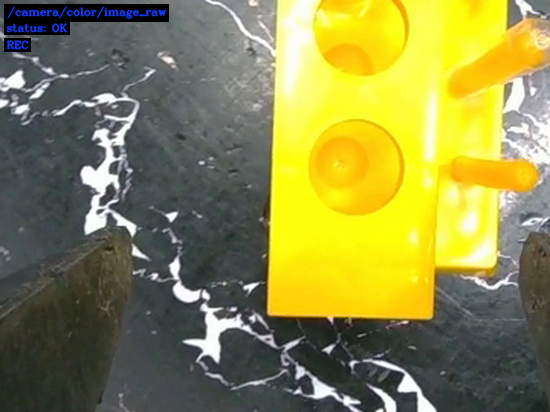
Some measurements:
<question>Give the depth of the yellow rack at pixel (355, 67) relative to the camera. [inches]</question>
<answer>Around 6.0 inches</answer>
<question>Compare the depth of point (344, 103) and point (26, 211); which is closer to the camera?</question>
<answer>Point (344, 103)</answer>
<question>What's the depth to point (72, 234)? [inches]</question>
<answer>Around 9.8 inches</answer>
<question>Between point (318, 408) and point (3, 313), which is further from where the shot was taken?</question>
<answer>Point (318, 408)</answer>
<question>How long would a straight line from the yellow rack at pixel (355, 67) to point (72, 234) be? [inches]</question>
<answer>Around 5.5 inches</answer>
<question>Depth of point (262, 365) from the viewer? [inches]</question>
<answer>Around 9.7 inches</answer>
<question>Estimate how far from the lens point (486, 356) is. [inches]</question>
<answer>Around 9.5 inches</answer>
